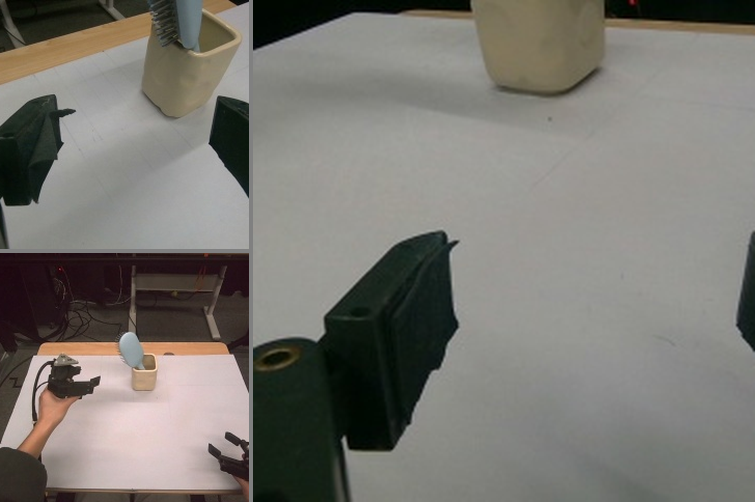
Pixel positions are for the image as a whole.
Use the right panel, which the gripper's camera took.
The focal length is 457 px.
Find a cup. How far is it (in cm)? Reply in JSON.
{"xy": [538, 40], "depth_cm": 31.3}
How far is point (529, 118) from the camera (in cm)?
32.1
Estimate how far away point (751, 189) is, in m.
0.230
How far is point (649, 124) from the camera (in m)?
0.294
